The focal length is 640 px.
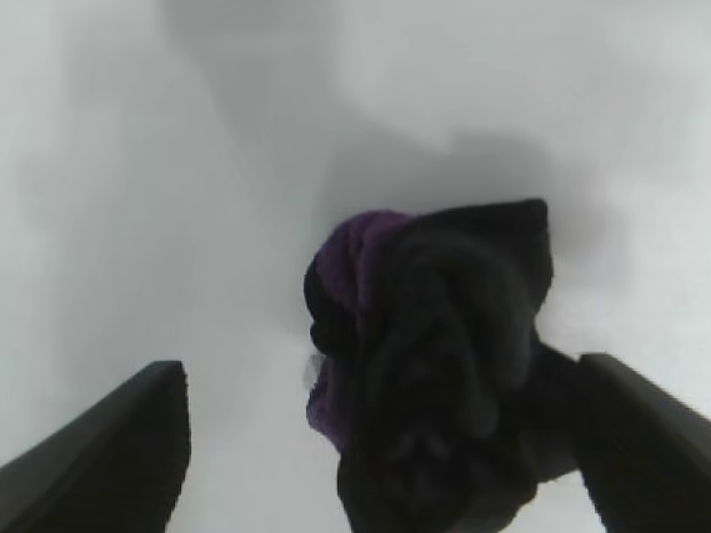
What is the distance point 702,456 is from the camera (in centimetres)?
8.3

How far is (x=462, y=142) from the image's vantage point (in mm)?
166

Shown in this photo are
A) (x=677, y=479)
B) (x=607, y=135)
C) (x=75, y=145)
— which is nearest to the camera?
(x=677, y=479)

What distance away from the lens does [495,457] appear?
0.13 m

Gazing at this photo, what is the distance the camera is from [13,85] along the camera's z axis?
19.8 cm

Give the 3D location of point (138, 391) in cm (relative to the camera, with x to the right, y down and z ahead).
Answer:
(-3.5, 2.0, 10.5)

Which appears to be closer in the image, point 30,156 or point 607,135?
point 607,135

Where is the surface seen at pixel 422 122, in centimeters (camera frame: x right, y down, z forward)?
(1.8, -3.8, 16.8)

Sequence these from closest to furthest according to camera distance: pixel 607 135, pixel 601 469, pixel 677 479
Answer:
pixel 677 479, pixel 601 469, pixel 607 135

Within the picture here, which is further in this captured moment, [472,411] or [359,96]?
[359,96]

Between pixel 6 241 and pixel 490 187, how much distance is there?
154mm

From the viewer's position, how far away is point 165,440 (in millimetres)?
111

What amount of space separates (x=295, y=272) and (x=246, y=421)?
50 millimetres

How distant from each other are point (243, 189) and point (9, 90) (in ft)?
0.27

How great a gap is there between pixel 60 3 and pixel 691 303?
193mm

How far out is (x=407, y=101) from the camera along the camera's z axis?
0.550ft

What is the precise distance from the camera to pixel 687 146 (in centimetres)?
15.6

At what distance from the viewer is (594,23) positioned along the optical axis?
6.14 inches

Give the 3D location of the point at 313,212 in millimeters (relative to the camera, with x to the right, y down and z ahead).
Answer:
(-12, -15, 181)

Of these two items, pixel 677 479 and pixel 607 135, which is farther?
pixel 607 135

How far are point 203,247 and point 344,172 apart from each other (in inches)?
1.95

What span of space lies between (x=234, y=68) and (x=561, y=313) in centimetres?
11.2

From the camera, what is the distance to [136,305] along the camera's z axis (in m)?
0.20
